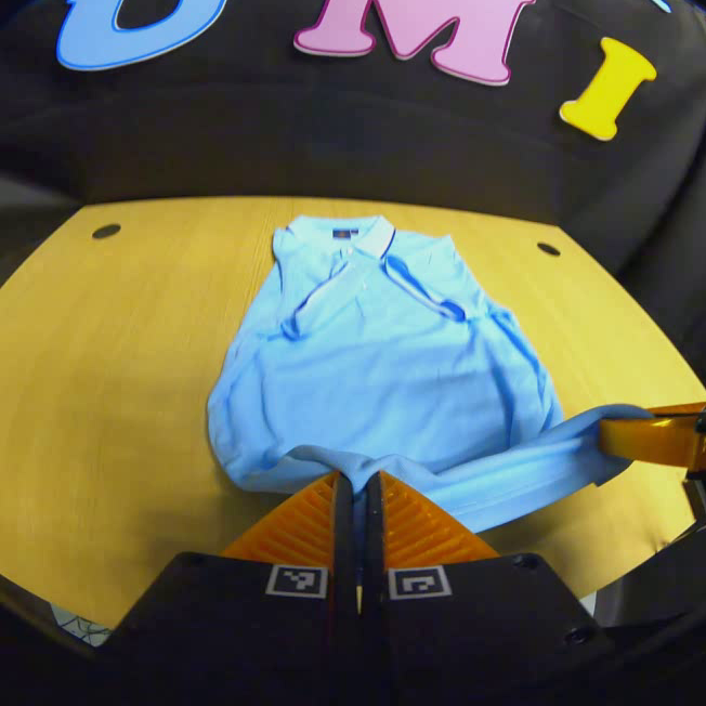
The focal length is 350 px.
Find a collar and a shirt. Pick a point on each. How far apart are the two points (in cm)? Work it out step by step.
Collar: at (313, 227), depth ~ 50.8 cm
Shirt: at (386, 377), depth ~ 31.7 cm
Offset across the image ~ 24.3 cm
Depth offset = 50.8 - 31.7 = 19.1 cm
Straight-line distance = sqrt(offset across the image**2 + depth offset**2) = sqrt(24.3**2 + 19.1**2) = 30.9 cm
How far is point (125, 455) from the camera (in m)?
0.21
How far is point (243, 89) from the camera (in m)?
0.39
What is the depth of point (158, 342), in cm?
30.9
